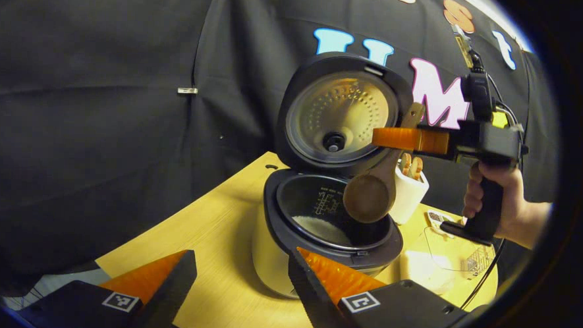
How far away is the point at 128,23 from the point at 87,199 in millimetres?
709

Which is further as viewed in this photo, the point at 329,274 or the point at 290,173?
the point at 290,173

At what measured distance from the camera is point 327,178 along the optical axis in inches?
16.56

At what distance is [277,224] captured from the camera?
0.265 m

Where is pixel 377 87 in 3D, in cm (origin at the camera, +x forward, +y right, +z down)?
(30.2, 14.6, -13.4)

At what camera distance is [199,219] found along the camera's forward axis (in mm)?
413

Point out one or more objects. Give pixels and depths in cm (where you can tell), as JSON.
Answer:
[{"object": "cream rice cooker", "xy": [275, 245], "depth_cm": 23.9}, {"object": "wooden spoon", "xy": [371, 192]}, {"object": "white chopstick holder", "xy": [407, 189], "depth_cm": 54.5}, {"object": "clear container", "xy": [441, 262]}, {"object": "inner pot", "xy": [326, 225], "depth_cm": 44.3}]

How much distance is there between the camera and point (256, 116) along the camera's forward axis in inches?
35.03

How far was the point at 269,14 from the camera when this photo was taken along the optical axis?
714mm

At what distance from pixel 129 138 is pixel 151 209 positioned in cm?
41.0

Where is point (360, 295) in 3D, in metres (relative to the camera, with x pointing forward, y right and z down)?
(0.078, 0.038, 0.070)

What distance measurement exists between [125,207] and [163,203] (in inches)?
8.93

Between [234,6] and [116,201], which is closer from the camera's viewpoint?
[116,201]

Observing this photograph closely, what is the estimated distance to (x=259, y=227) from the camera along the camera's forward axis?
29.8 cm

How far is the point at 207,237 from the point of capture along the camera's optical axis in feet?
1.227

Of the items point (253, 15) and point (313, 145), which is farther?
point (253, 15)

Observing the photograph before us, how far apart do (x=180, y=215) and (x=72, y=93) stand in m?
0.513

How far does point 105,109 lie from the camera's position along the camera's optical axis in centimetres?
44.2
